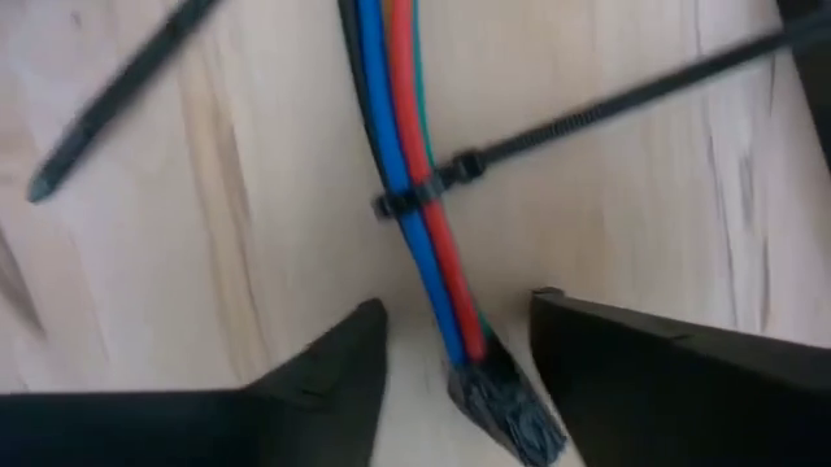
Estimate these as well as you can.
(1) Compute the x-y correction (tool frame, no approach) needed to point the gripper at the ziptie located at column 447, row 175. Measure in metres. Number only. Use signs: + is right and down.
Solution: -0.004, -0.035
